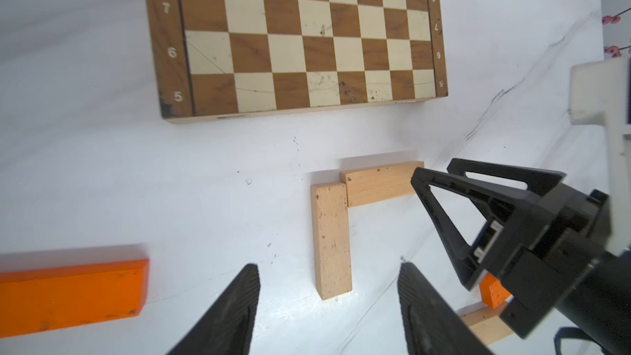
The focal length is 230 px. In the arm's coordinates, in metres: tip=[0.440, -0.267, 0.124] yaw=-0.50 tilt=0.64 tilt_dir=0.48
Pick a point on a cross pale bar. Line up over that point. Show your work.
Cross pale bar: at (377, 185)
Where the gripper would land: (280, 216)
Gap right in the image: about 0.086 m
Gap up in the image: about 0.021 m
Image right, in the arm's axes = (cos(yaw), sin(yaw)) = (cos(-0.50), sin(-0.50)) = (0.878, -0.479)
Image up, in the arm's axes = (-sin(yaw), cos(yaw)) = (0.479, 0.878)
Move = gap right * image right + gap up * image up = 0.086 * (0.878, -0.479) + 0.021 * (0.479, 0.878) = (0.086, -0.023) m
Target = tip + move = (0.440, -0.267) + (0.086, -0.023) = (0.526, -0.290) m
Distance to move = sqrt(0.086^2 + (-0.023)^2) = 0.089 m
Lined up already (within 0.02 m)? 0.089 >= 0.02, so no
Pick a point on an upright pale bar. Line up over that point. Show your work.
Upright pale bar: at (333, 241)
Where the gripper would land: (280, 216)
Gap right in the image: about 0.041 m
Gap up in the image: about -0.021 m
Image right, in the arm's axes = (cos(yaw), sin(yaw)) = (cos(-0.50), sin(-0.50)) = (0.878, -0.479)
Image up, in the arm's axes = (-sin(yaw), cos(yaw)) = (0.479, 0.878)
Move = gap right * image right + gap up * image up = 0.041 * (0.878, -0.479) + (-0.021) * (0.479, 0.878) = (0.026, -0.038) m
Target = tip + move = (0.440, -0.267) + (0.026, -0.038) = (0.466, -0.305) m
Distance to move = sqrt(0.026^2 + (-0.038)^2) = 0.046 m
Lined up already (within 0.02 m)? 0.046 >= 0.02, so no
